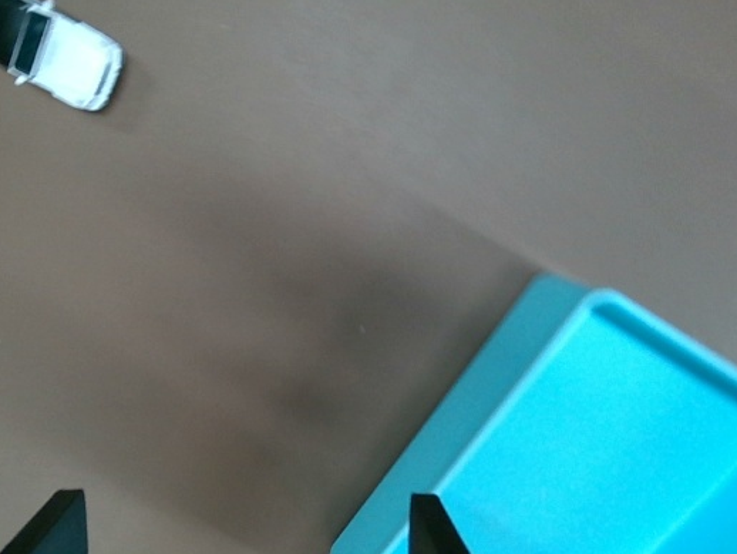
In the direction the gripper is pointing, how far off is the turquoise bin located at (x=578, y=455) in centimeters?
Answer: 26.1 cm
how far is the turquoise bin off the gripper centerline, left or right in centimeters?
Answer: 24.3 cm to the right
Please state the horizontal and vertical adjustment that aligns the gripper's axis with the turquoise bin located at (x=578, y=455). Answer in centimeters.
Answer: 24.3 cm to the right, 8.9 cm down
